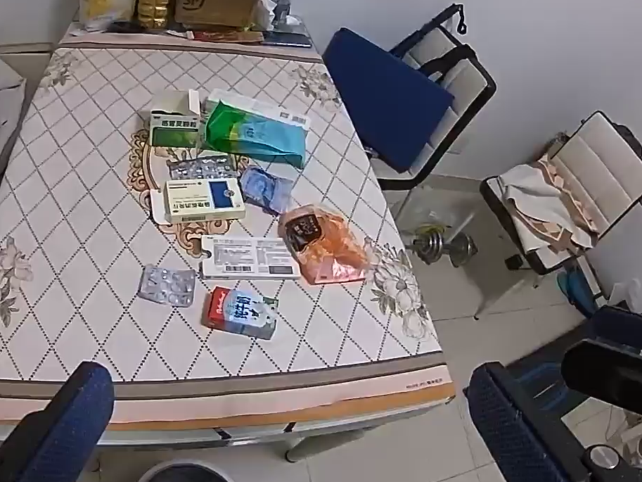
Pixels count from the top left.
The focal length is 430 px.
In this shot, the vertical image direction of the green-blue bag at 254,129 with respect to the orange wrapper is up.
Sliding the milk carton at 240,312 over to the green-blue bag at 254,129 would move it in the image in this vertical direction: up.
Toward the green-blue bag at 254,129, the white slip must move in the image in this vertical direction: up.
